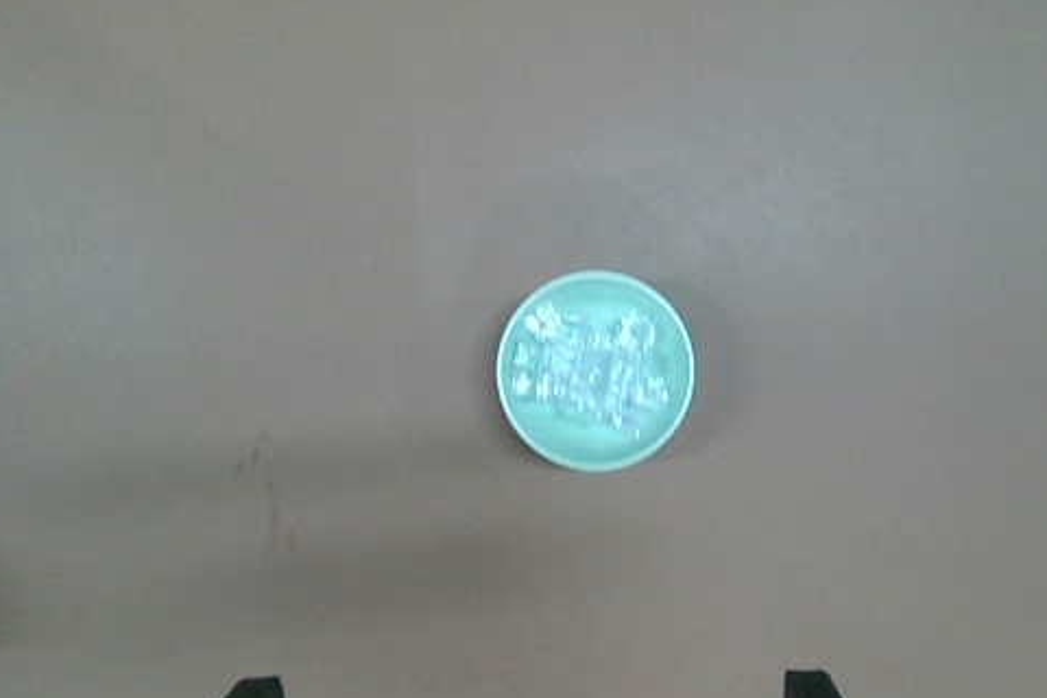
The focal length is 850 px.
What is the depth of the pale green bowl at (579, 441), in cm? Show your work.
Actual span ≈ 13.7 cm
Edge pixels: (596, 271), (596, 470)
Apparent span = 470 - 271 = 199 px
Depth = focal length * actual span / apparent span = 850 * 13.7 / 199 = 58.5 cm
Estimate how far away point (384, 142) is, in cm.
61.1
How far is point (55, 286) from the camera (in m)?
0.617
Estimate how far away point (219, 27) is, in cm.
60.2
